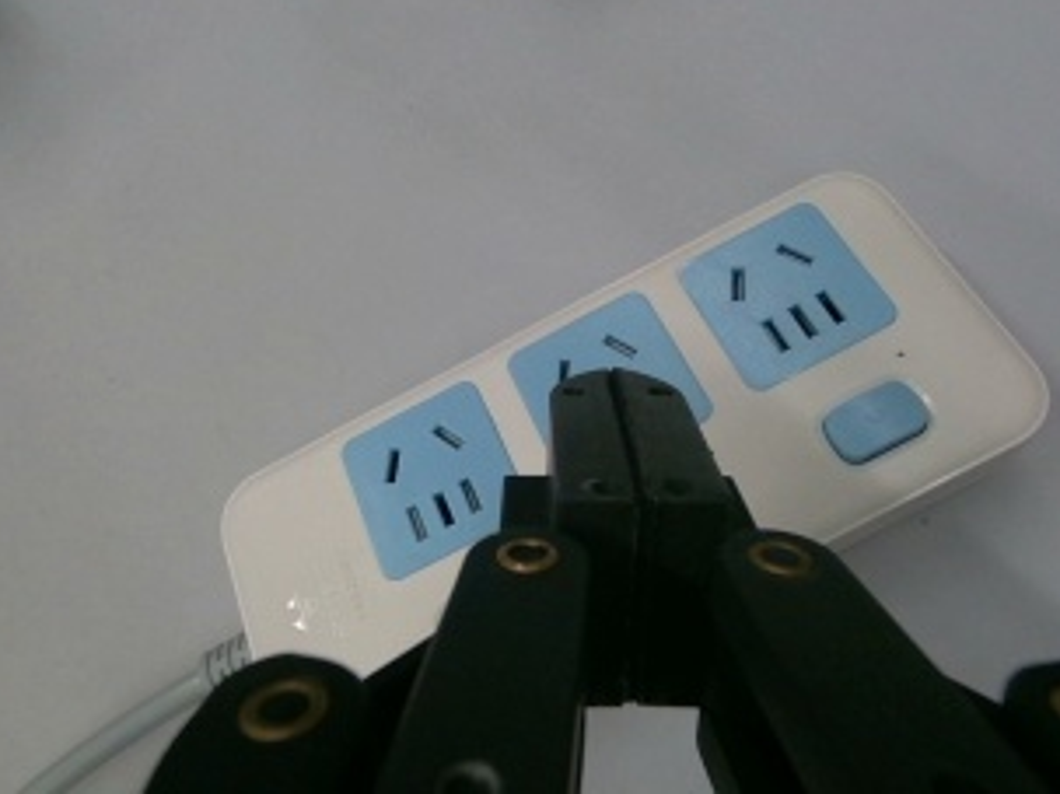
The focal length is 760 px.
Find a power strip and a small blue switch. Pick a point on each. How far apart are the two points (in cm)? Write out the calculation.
Power strip: at (848, 369), depth ≈ 15.0 cm
Small blue switch: at (879, 417), depth ≈ 14.4 cm
Offset in the image plane ≈ 1.0 cm
Depth offset = 15.0 − 14.4 = 0.6 cm
Distance = √(offset in the image plane² + depth offset²) = √(1.0² + 0.6²) = 1.2 cm
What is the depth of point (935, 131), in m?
0.195
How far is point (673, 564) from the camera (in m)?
0.072
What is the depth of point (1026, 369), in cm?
14.2
